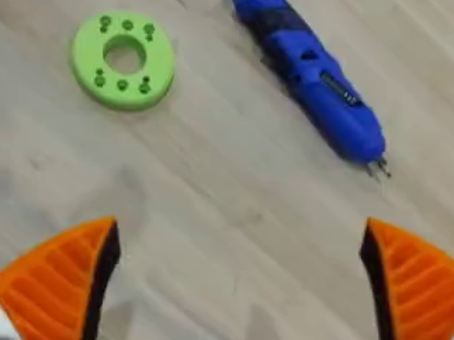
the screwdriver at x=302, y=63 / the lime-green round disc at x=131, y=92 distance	159 millimeters
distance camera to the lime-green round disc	449 millimeters
